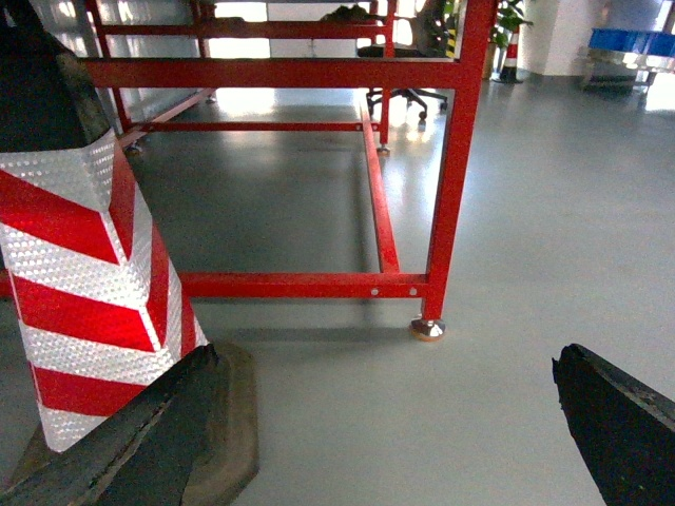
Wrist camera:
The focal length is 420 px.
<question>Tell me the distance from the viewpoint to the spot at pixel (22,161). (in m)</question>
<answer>It's roughly 0.439 meters from the lens.</answer>
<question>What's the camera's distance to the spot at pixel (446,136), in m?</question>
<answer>Around 0.742 meters.</answer>
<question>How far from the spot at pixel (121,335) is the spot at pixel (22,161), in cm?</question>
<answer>Roughly 22.8 centimeters.</answer>
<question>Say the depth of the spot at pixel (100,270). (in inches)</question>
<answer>19.7 inches.</answer>
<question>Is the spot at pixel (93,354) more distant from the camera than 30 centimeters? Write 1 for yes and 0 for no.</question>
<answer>1</answer>
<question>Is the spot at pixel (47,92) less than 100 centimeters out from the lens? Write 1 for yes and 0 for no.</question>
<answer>1</answer>
